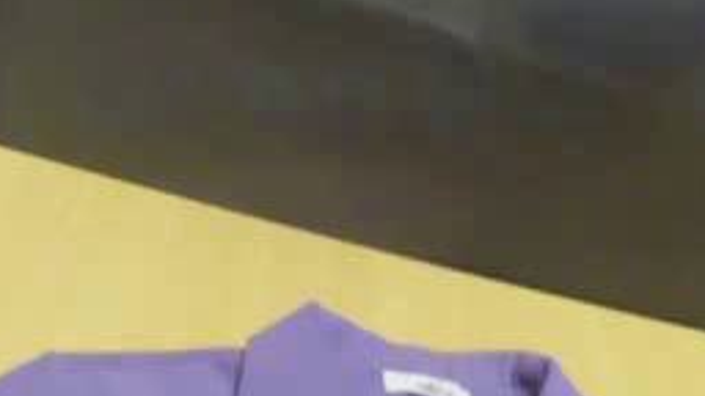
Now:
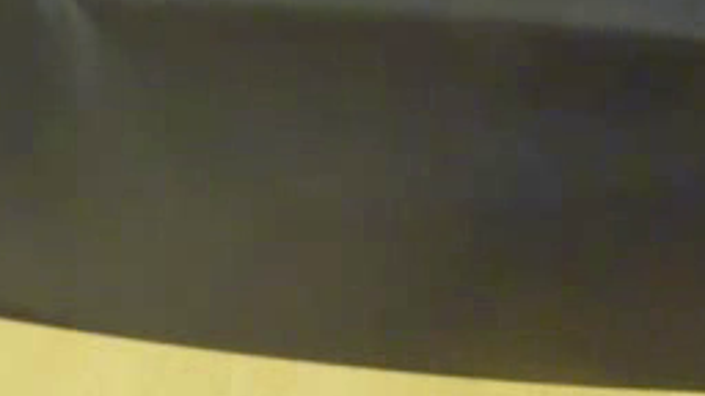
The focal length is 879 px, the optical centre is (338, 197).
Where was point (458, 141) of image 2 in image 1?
[267, 58]
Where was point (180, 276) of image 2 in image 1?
[60, 116]
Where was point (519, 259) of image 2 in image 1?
[287, 140]
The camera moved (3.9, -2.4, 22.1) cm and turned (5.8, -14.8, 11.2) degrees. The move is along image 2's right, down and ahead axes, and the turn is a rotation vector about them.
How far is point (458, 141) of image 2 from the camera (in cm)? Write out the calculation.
In image 1: (267, 58)
Lens distortion: too large to triangulate
Depth ~ 38.5 cm
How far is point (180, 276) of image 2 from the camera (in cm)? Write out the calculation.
In image 1: (60, 116)
Lens distortion: too large to triangulate
Depth ~ 45.4 cm
